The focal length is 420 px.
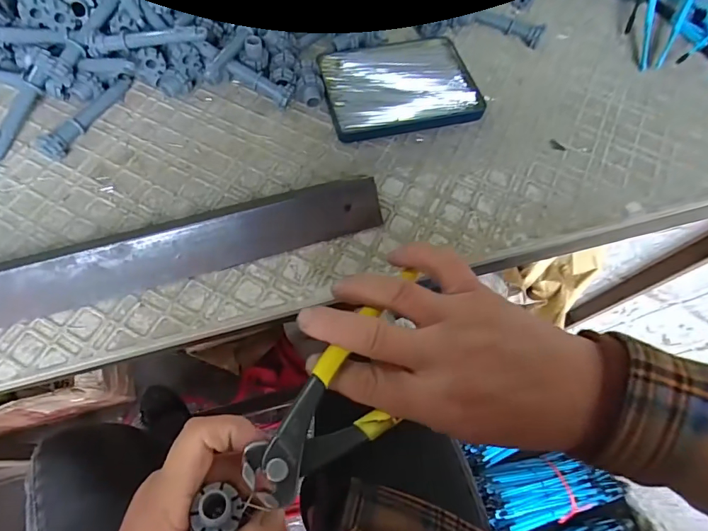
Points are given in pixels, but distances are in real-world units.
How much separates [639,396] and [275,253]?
0.719 feet

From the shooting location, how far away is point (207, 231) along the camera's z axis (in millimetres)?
273

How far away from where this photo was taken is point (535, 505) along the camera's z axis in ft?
2.794

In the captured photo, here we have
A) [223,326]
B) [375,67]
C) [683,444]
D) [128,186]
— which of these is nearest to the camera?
[683,444]

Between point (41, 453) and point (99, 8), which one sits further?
point (41, 453)

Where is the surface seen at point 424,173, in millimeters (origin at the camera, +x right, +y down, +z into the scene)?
(55, -74, 339)

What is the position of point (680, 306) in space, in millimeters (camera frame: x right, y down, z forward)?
(549, 70, 758)

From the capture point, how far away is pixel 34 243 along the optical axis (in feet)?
0.907

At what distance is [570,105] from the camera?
0.385 metres

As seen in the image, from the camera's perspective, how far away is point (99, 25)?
320 millimetres

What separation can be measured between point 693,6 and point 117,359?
1.927 ft

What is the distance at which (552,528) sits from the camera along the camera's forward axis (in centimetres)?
88.4

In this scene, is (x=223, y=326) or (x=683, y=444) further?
(x=223, y=326)

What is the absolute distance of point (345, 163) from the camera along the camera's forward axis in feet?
1.095

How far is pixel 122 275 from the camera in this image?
26.3cm

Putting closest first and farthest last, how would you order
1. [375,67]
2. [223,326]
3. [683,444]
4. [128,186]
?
[683,444], [223,326], [128,186], [375,67]

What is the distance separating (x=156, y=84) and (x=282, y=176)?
13.9 centimetres

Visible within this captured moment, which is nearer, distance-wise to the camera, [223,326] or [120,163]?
[223,326]

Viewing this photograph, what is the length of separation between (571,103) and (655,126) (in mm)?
70

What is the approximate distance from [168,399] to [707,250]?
3.136 ft

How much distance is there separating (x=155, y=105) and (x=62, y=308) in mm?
185

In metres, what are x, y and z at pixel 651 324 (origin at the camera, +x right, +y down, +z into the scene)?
(0.543, 0.109, 0.817)

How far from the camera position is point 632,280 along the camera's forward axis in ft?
2.731
